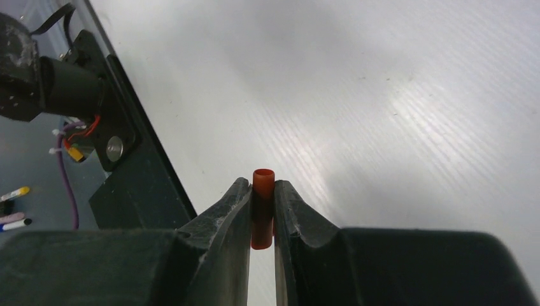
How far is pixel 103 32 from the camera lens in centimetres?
36.5

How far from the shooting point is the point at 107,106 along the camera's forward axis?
0.330 meters

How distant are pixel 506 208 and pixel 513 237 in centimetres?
1.7

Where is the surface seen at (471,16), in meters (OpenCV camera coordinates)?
(0.131, -0.087, 0.174)

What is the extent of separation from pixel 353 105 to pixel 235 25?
0.140 m

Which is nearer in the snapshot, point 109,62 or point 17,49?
point 17,49

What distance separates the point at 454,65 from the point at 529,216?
0.099m

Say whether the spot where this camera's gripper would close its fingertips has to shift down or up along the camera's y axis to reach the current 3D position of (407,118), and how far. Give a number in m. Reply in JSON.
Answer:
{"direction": "up", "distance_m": 0.041}

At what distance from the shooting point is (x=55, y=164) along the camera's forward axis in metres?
0.395

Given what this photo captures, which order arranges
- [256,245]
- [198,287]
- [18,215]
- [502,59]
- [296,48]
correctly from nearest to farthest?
[198,287], [256,245], [502,59], [296,48], [18,215]

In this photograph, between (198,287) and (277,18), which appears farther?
(277,18)

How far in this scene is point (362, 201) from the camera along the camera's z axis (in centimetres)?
19.8

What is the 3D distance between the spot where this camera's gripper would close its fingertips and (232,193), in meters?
0.035

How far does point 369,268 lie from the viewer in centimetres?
3.1

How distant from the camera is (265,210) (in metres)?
0.130

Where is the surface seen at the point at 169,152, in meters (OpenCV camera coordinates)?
(-0.105, 0.000, 0.293)

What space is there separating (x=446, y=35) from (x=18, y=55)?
351 millimetres

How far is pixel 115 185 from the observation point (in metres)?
0.328

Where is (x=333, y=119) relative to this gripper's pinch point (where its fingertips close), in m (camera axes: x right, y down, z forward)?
(0.053, -0.043, 0.062)

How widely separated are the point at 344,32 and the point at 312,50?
28 millimetres

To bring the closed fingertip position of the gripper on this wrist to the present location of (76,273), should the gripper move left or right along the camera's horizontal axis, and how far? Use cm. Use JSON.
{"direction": "left", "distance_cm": 1.9}

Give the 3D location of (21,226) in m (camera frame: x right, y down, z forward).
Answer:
(-0.385, 0.117, 0.425)

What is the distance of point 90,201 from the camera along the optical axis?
35.0cm

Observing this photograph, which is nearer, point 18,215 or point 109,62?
point 109,62

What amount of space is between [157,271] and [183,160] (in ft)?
0.862

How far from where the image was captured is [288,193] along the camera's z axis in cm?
11.8

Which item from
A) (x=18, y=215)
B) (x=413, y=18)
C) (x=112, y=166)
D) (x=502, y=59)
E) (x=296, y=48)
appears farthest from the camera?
(x=18, y=215)
